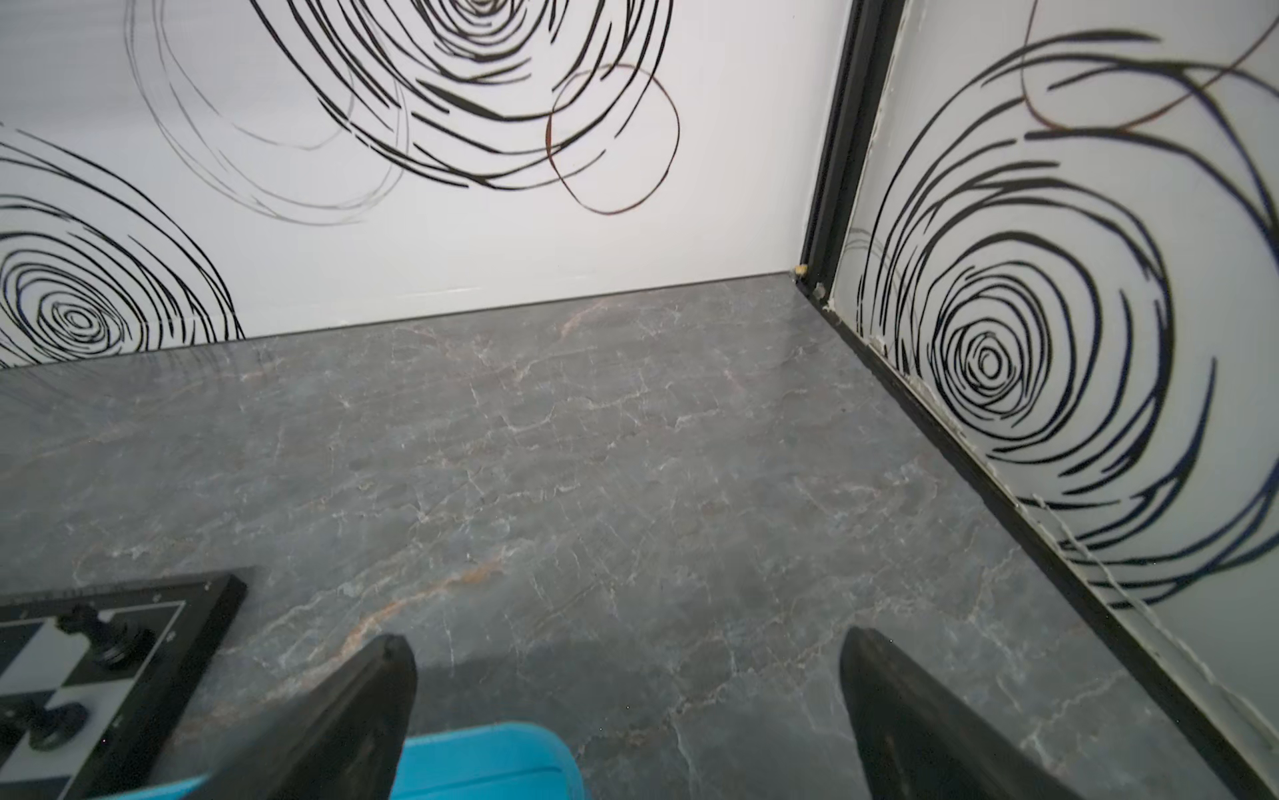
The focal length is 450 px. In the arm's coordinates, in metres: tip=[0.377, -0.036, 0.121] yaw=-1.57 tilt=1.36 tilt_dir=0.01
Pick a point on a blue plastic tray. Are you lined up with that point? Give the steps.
Blue plastic tray: pixel (513, 762)
Going straight down, the gripper lands: below the picture
Offset right in the picture ≈ -0.045 m
Offset up in the picture ≈ 0.007 m
Picture right, in the arm's axes = (cos(yaw), sin(yaw)) = (cos(-1.57), sin(-1.57)) = (0.001, -1.000)
Picture up, in the arm's axes = (-sin(yaw), cos(yaw)) = (1.000, 0.001)
Move = offset right × picture right + offset up × picture up = -0.045 × (0.001, -1.000) + 0.007 × (1.000, 0.001) = (0.007, 0.045) m
Goal = tip + move = (0.377, -0.036) + (0.007, 0.045) = (0.384, 0.009) m
Distance to move = √(0.007² + 0.045²) = 0.046 m
Lined up (within 0.02 m)? 0.046 ≥ 0.02, so no
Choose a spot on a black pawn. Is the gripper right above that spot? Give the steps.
Black pawn: pixel (122, 640)
Going straight down, the gripper lands: below the picture
Offset right in the picture ≈ -0.228 m
Offset up in the picture ≈ 0.052 m
Picture right, in the arm's axes = (cos(yaw), sin(yaw)) = (cos(-1.57), sin(-1.57)) = (0.001, -1.000)
Picture up, in the arm's axes = (-sin(yaw), cos(yaw)) = (1.000, 0.001)
Move = offset right × picture right + offset up × picture up = -0.228 × (0.001, -1.000) + 0.052 × (1.000, 0.001) = (0.052, 0.228) m
Goal = tip + move = (0.377, -0.036) + (0.052, 0.228) = (0.429, 0.192) m
Distance to move = √(0.052² + 0.228²) = 0.234 m
Lined up (within 0.02 m)? 0.234 ≥ 0.02, so no
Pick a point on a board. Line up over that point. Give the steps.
Board: pixel (135, 698)
Going straight down, the gripper lands: below the picture
Offset right in the picture ≈ -0.211 m
Offset up in the picture ≈ 0.033 m
Picture right, in the arm's axes = (cos(yaw), sin(yaw)) = (cos(-1.57), sin(-1.57)) = (0.001, -1.000)
Picture up, in the arm's axes = (-sin(yaw), cos(yaw)) = (1.000, 0.001)
Move = offset right × picture right + offset up × picture up = -0.211 × (0.001, -1.000) + 0.033 × (1.000, 0.001) = (0.033, 0.211) m
Goal = tip + move = (0.377, -0.036) + (0.033, 0.211) = (0.410, 0.175) m
Distance to move = √(0.033² + 0.211²) = 0.214 m
Lined up before the move (within 0.02 m)? 0.214 ≥ 0.02, so no
